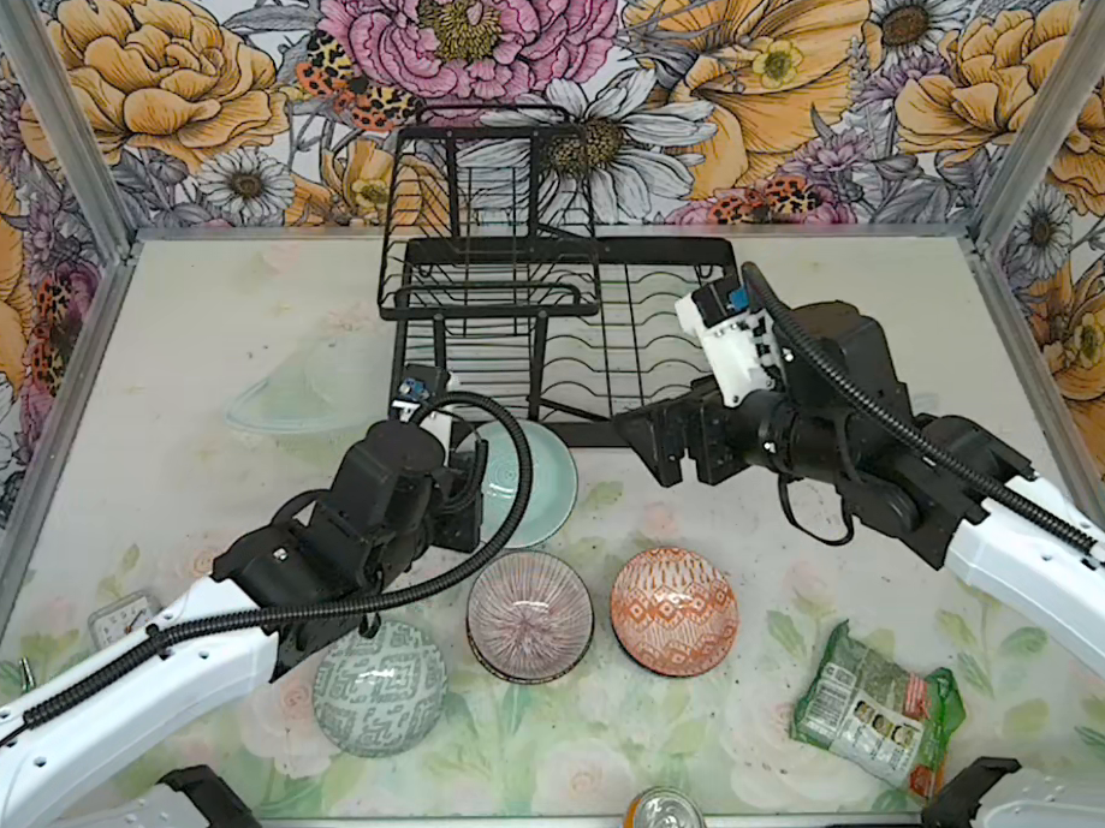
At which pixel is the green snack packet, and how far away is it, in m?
(898, 724), 0.801 m
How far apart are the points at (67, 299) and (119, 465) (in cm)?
26.9
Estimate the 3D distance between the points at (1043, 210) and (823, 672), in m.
0.69
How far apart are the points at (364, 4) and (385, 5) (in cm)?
2.3
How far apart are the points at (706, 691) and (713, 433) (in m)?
0.32
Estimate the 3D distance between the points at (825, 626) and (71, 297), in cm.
96.7
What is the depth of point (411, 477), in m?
0.60
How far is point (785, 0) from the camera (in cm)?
102.3
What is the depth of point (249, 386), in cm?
108.4
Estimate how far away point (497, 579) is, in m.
0.86
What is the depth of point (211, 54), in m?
1.07
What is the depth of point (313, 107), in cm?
112.3
